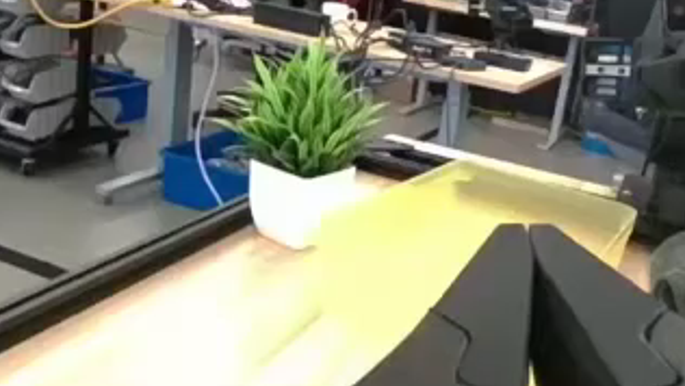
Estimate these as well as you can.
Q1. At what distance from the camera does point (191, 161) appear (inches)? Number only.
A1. 121.1

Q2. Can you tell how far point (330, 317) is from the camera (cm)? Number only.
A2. 53.0

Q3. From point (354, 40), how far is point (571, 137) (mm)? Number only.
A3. 2307

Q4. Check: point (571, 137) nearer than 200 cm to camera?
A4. no

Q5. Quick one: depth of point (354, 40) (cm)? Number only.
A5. 243.9

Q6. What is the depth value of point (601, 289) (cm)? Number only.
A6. 7.7

